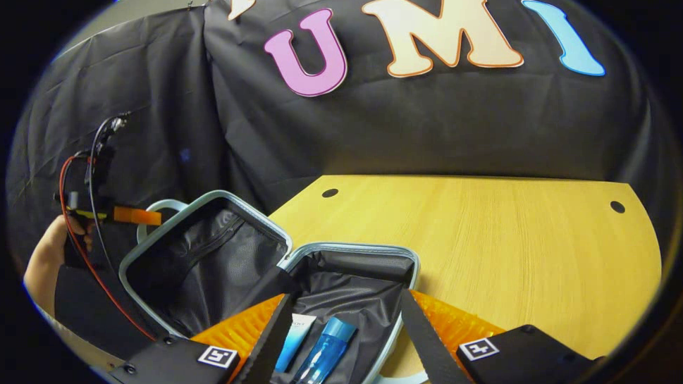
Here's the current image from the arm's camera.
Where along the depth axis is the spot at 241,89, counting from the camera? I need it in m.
0.74 m from the camera.

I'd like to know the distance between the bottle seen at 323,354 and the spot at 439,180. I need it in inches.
Looks like 23 in.

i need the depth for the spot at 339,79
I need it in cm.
It's about 58 cm away.

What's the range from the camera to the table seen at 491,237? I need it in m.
I'd say 0.37 m.

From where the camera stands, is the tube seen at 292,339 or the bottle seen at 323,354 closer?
Going with the bottle.

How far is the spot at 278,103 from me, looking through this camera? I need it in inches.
I'd estimate 28 in.

